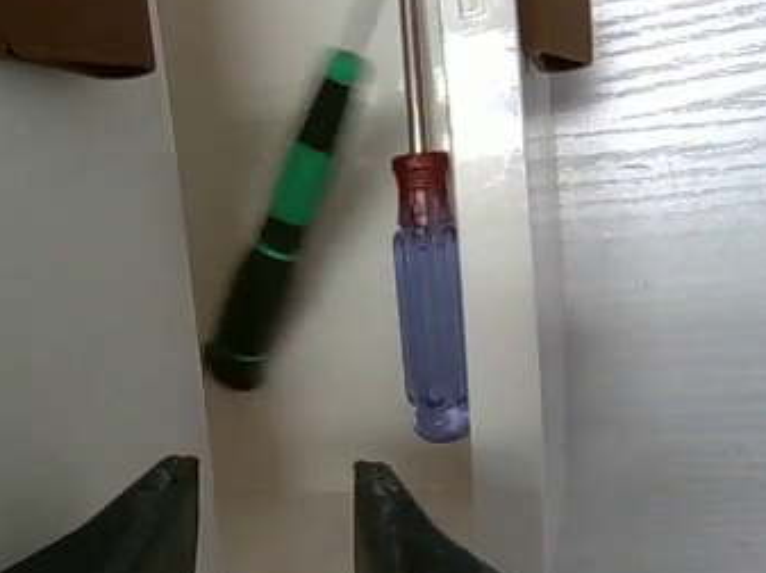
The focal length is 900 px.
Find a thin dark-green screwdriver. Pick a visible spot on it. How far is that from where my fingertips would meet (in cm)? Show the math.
Where the fingertips would meet: at (273, 480), depth ≈ 14.9 cm
Thin dark-green screwdriver: at (282, 233), depth ≈ 24.9 cm
Forward = object depth - fingertip depth = 24.9 - 14.9 = 10.0 cm
Right of the fingertips ≈ -0.1 cm
Down from the fingertips ≈ -5.7 cm
Total distance = √(forward² + right² + down²) = √(10.0² + (-0.1)² + (-5.7)²) = 11.5 cm
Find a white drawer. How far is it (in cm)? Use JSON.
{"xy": [280, 98], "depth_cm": 24.7}
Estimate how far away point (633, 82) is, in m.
0.22
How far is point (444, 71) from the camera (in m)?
0.16
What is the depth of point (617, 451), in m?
0.24
